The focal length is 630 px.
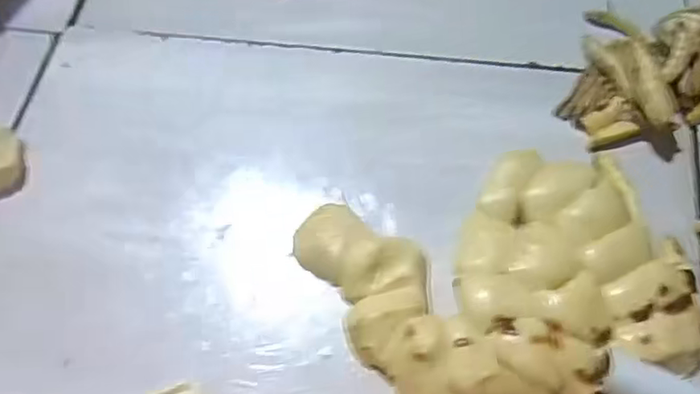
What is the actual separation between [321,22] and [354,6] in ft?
0.10

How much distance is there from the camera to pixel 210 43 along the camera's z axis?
1.703ft

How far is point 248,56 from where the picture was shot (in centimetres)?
51.3

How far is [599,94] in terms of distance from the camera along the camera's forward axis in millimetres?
455

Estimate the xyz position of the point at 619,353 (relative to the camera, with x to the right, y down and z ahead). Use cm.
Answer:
(15.8, 9.2, 36.0)

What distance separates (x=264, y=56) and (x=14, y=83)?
19.8 centimetres

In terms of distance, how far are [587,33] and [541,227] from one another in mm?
179

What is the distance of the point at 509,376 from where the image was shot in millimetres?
363

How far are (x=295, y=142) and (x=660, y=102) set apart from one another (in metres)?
0.26

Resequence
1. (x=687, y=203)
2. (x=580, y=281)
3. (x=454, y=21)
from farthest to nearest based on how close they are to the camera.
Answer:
(x=454, y=21), (x=687, y=203), (x=580, y=281)

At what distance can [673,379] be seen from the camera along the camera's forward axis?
0.35 meters

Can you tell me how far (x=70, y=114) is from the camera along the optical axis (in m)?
0.49

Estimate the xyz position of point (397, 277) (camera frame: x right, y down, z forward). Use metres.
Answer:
(0.031, 0.051, 0.400)

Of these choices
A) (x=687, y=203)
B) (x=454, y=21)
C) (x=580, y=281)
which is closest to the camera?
(x=580, y=281)

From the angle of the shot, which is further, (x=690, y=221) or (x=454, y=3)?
(x=454, y=3)

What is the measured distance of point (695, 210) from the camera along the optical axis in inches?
16.46

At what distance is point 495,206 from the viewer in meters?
0.41

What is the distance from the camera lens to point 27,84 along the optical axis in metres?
0.52

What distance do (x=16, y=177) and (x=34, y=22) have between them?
151mm

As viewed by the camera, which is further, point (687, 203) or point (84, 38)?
point (84, 38)

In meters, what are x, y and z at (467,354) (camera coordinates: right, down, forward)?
(0.070, 0.093, 0.370)

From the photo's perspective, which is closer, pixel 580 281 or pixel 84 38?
pixel 580 281

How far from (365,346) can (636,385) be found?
0.16 meters
